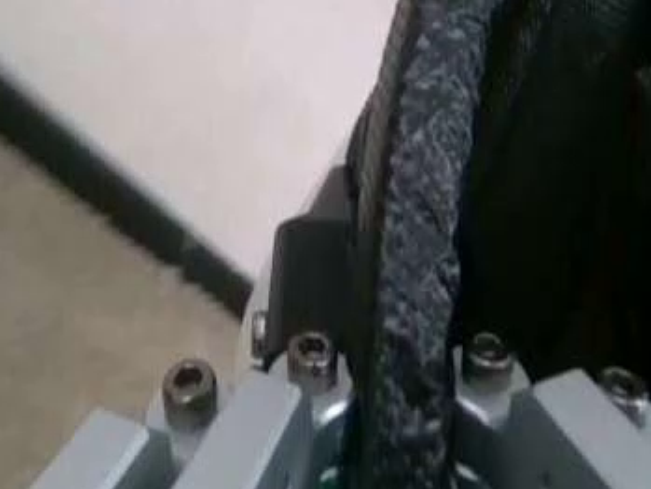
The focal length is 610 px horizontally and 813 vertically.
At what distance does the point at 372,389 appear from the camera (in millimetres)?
93

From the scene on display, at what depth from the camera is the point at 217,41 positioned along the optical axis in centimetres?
51.7

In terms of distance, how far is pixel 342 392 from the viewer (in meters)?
0.096

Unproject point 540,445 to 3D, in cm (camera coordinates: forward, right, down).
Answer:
(8.3, 2.9, 2.0)

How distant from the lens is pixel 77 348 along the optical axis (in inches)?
21.88

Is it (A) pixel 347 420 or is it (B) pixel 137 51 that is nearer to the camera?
(A) pixel 347 420

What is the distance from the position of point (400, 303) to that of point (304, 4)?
443mm

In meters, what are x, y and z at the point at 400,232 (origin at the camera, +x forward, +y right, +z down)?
(0.094, 0.012, -0.001)

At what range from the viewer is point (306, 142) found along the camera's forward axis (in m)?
0.608

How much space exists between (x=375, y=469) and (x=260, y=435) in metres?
0.021

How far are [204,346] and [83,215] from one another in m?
0.184

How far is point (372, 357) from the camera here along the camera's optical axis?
0.094 metres

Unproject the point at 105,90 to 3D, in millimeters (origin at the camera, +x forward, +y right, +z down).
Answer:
(537, -200, -105)

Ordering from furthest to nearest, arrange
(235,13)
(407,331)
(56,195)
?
(56,195) > (235,13) > (407,331)

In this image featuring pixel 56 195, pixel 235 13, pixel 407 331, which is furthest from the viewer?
pixel 56 195

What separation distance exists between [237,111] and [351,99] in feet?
0.359

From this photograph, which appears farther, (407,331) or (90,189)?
(90,189)

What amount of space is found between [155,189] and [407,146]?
1.857ft

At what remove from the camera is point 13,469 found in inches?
18.44

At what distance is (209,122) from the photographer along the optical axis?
57.5 cm

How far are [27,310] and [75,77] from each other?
6.28 inches

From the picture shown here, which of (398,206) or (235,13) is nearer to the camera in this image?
(398,206)

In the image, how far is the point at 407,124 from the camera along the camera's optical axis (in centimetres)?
9.5
